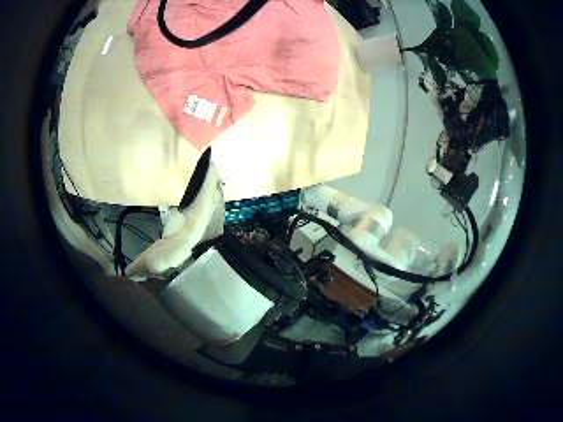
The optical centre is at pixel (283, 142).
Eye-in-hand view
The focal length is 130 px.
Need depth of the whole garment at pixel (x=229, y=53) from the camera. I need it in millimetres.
233 mm
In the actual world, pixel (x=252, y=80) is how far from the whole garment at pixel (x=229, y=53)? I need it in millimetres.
76 mm
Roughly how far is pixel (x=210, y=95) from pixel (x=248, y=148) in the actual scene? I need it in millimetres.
147 mm
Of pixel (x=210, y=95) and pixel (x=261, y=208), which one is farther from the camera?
pixel (x=261, y=208)
